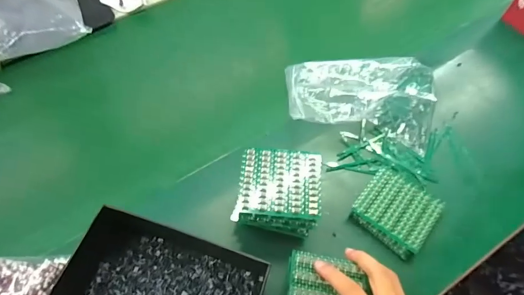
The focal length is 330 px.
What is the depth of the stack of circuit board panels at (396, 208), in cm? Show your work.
Opposite edges: (365, 187), (429, 235)
Real span ≈ 10.2 cm
Apparent span = √((429 - 365)² + (235 - 187)²) = 80 px
Distance from the camera = focal length × real span / apparent span = 330 × 10.2 / 80 = 42.1 cm
